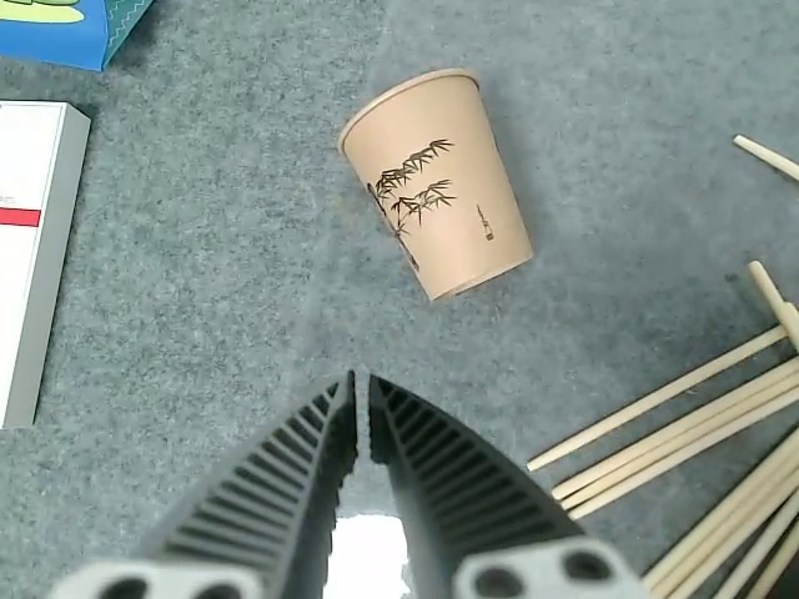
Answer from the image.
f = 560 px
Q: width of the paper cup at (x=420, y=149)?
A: Around 5.9 cm across.
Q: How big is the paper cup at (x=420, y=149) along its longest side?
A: It's 9.1 cm long.
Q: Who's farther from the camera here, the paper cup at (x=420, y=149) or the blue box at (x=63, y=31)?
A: The blue box is farther.
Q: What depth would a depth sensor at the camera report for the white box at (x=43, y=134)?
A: Depth: 32.3 cm.
